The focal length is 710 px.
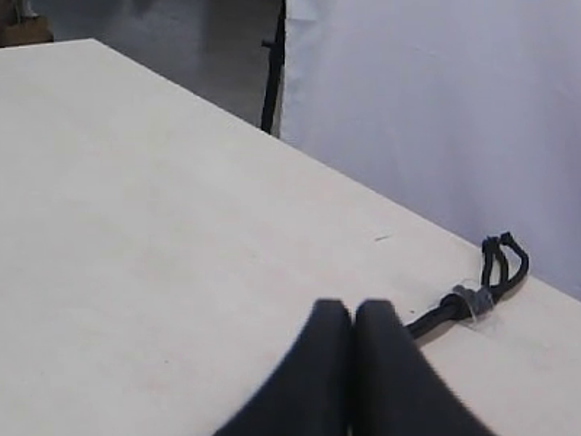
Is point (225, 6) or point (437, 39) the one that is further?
point (225, 6)

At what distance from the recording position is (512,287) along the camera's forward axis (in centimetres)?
64.7

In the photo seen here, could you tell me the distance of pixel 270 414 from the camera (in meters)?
0.082

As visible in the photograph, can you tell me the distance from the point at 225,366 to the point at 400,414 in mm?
442

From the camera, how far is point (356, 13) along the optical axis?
113.9 centimetres

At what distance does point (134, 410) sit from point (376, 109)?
2.559 ft

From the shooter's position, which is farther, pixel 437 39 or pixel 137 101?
pixel 437 39

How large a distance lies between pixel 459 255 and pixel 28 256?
38.6cm

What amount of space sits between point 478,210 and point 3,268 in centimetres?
69.7

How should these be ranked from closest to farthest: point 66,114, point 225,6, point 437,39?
point 66,114, point 437,39, point 225,6

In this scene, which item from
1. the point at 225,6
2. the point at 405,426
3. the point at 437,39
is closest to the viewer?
the point at 405,426

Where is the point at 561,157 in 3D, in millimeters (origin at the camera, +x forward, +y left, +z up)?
(942, -364, 81)

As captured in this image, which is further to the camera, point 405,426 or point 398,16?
point 398,16

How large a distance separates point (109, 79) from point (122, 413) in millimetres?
591

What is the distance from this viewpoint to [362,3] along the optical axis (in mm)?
1123

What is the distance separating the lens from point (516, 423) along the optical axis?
0.504 metres

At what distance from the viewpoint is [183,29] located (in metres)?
3.701

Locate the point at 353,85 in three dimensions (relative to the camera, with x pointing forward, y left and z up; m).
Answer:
(1.179, -0.105, 0.222)

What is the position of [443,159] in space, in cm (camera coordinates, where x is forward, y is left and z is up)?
(107.8, -23.4, 9.0)

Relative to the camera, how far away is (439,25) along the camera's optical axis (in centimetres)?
102.6

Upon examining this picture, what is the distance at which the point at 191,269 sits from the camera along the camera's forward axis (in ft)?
1.992

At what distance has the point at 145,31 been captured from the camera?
11.788 feet

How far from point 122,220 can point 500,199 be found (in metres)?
0.586
